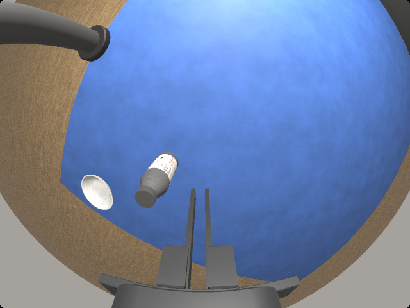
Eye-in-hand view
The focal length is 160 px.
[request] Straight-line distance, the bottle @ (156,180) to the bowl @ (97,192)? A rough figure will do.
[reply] 28 centimetres
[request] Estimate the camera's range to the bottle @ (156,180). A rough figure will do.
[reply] 23 centimetres
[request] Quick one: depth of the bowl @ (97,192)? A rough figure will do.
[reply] 37 centimetres
